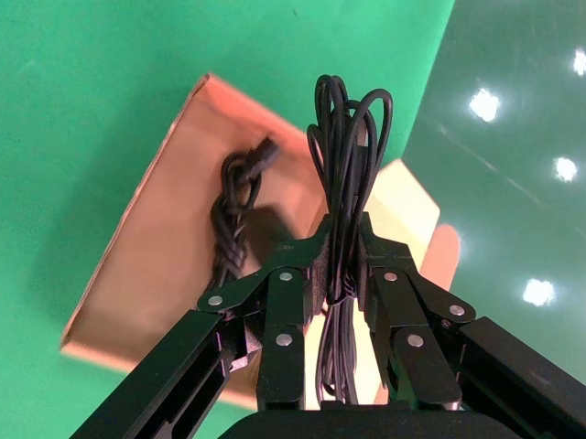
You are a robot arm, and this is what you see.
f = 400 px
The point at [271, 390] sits 75 mm from the camera.
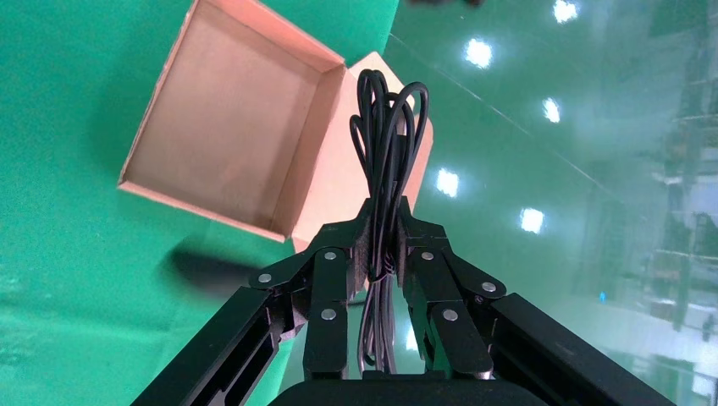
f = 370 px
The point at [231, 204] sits 428 mm from the camera.
